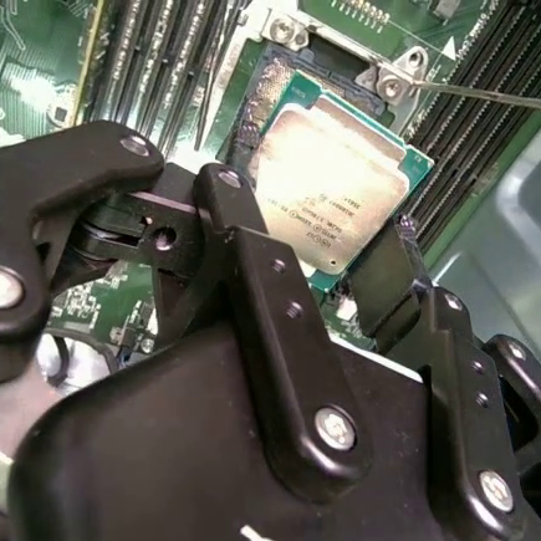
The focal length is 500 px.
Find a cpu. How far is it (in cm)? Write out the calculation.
Pixel: (335, 185)
Edges: (262, 137), (385, 222)
Size in the image = √((385 − 262)² + (222 − 137)²) = 150 px
Real size ≈ 4.5 cm
Distance = focal length × real size / size in the image = 500 × 4.5 / 150 = 15.0 cm
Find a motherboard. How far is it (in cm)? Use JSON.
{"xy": [11, 75], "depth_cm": 18.4}
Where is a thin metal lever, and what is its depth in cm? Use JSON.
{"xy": [483, 93], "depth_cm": 14.7}
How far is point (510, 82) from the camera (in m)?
0.189
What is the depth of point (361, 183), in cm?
14.4
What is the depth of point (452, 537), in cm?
7.2
